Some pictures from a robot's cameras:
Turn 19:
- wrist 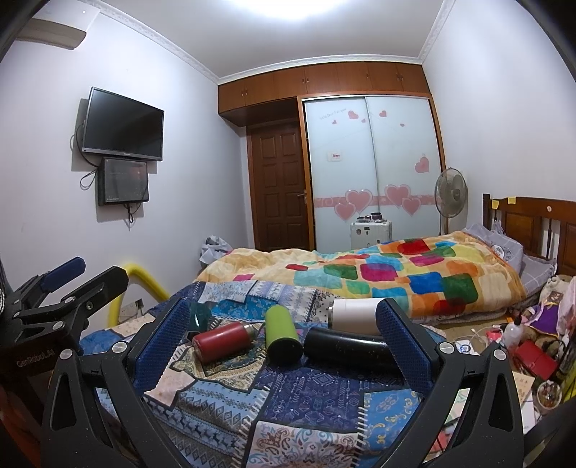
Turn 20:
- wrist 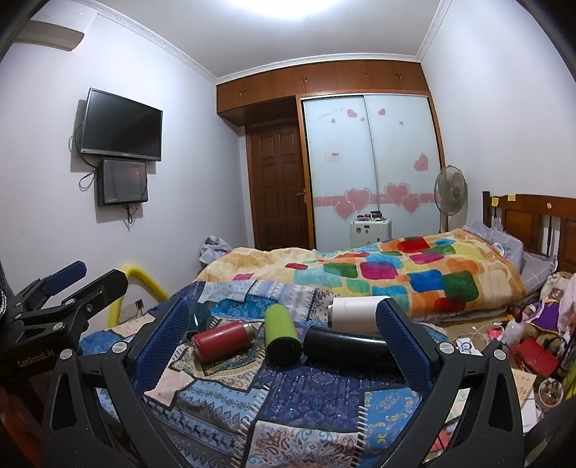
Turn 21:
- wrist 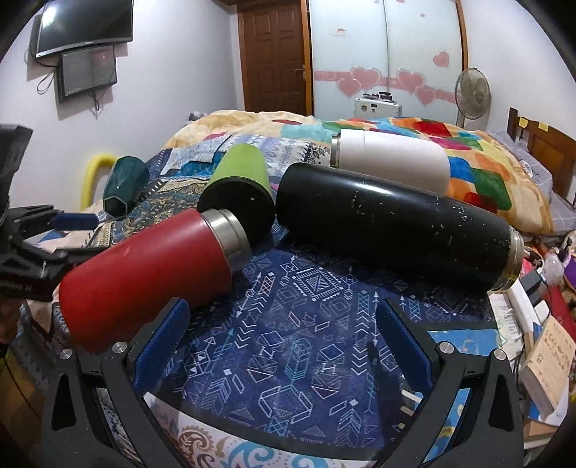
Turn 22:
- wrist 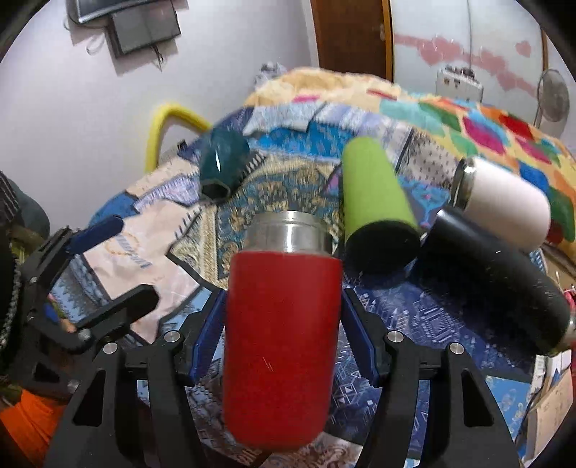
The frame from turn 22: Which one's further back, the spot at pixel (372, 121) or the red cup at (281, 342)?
The spot at pixel (372, 121)
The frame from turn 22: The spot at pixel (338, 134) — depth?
453 millimetres
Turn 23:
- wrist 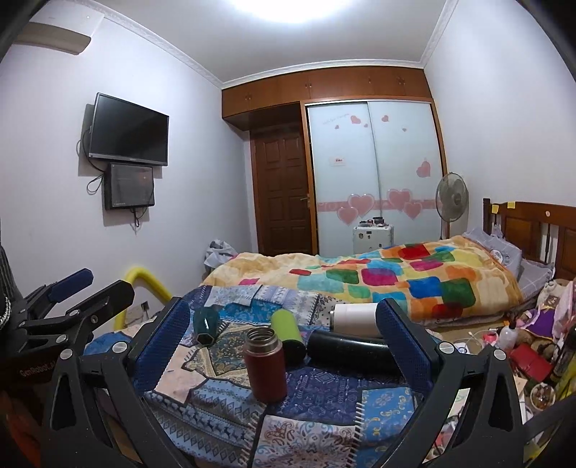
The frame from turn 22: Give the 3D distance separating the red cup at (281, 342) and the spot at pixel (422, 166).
488 millimetres
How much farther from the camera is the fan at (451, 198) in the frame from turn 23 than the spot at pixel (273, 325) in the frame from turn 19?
1034 millimetres
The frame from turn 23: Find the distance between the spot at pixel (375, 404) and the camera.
255 millimetres
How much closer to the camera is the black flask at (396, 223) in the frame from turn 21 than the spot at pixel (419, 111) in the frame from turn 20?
1655 millimetres
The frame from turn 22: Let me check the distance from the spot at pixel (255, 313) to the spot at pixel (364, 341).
45 millimetres
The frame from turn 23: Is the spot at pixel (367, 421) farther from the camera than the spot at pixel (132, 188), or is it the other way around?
The spot at pixel (132, 188)
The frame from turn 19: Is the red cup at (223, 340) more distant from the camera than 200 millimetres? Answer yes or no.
Yes
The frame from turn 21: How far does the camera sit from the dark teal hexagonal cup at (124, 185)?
258 millimetres
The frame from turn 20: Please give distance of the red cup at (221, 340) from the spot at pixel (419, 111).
2662 millimetres
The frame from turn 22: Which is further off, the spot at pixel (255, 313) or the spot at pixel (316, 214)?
The spot at pixel (316, 214)
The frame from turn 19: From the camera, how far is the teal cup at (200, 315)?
480 millimetres
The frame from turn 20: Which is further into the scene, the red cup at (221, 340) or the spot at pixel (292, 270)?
The spot at pixel (292, 270)
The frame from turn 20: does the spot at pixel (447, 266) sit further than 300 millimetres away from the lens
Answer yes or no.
Yes
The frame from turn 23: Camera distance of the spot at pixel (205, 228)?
2162 millimetres
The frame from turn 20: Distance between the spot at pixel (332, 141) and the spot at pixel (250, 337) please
2207 millimetres
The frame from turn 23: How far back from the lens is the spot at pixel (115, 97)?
917 millimetres
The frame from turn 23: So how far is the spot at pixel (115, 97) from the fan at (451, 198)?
2642 millimetres
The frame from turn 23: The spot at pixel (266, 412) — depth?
269 millimetres
